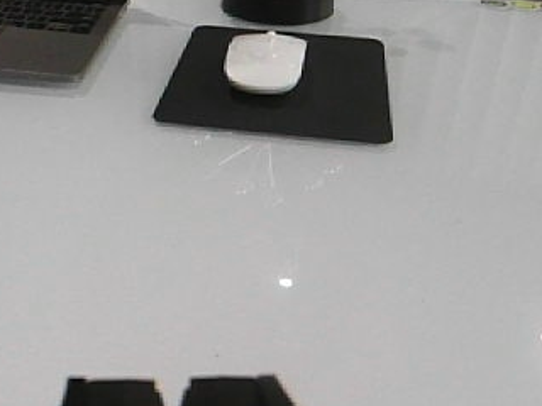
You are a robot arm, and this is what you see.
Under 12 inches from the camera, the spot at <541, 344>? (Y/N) N
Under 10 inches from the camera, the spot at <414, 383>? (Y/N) N
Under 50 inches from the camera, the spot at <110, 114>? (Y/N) Y
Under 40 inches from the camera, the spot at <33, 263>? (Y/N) Y
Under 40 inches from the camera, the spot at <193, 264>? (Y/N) Y
